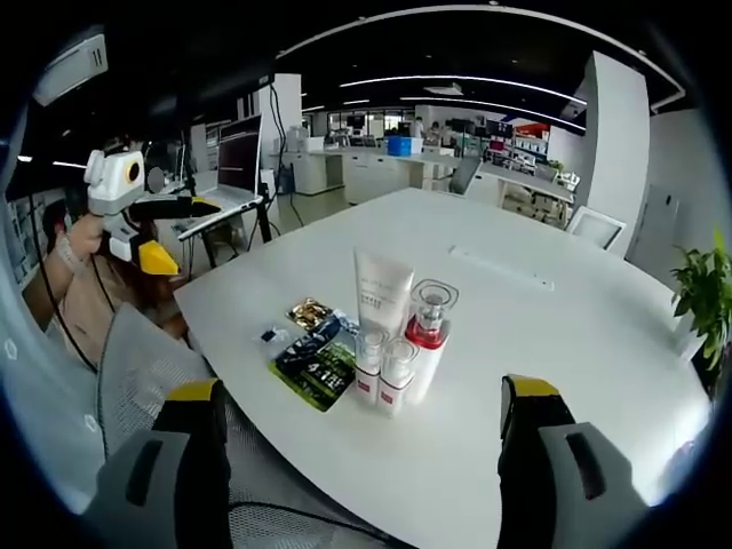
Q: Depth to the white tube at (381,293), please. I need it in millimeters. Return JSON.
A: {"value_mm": 215}
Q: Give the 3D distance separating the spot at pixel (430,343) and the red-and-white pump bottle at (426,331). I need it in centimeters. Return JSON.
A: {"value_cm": 1.2}
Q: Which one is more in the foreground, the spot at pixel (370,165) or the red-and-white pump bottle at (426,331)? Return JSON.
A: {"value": "red-and-white pump bottle at (426,331)"}
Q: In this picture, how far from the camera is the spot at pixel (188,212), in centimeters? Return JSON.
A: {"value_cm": 25.0}
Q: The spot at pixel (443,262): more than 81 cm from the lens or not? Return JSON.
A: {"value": false}
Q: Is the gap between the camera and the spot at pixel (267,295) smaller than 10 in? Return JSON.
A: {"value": false}
